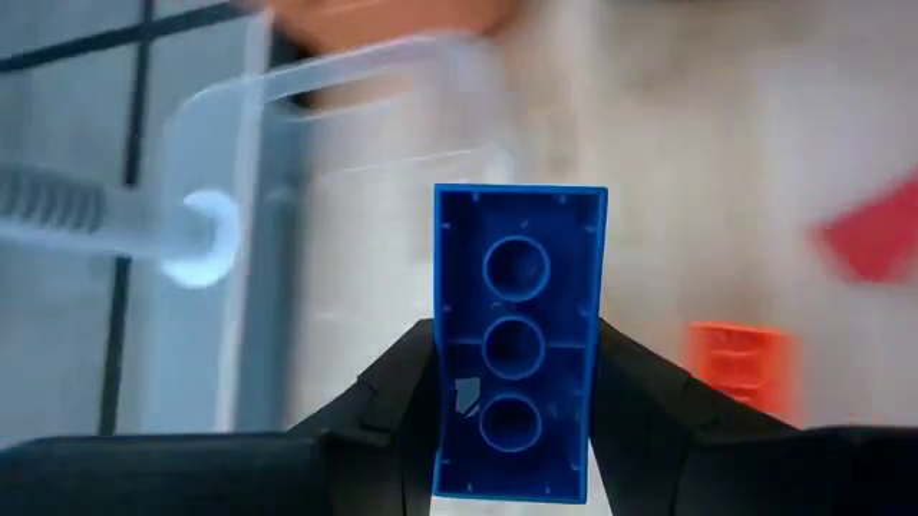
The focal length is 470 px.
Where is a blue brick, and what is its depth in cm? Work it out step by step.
Position in the image: (521, 234)
Edges: (437, 342), (596, 345)
Size in pixels = sqrt((596 - 437)**2 + (345 - 342)**2) = 159 px
True size ~ 3.1 cm
Depth = focal length * true size / size in pixels = 470 * 3.1 / 159 = 9.2 cm
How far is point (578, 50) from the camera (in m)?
0.222
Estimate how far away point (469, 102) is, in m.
0.237
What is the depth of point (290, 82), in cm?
18.1
